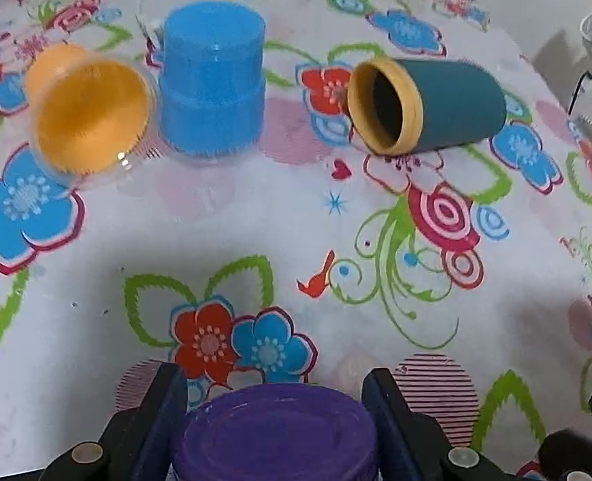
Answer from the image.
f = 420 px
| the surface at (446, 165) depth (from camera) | 28.5 cm |
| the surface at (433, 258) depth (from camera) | 24.0 cm |
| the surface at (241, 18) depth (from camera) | 20.0 cm |
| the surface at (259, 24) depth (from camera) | 20.0 cm |
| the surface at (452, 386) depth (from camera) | 20.1 cm |
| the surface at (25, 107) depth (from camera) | 25.0 cm |
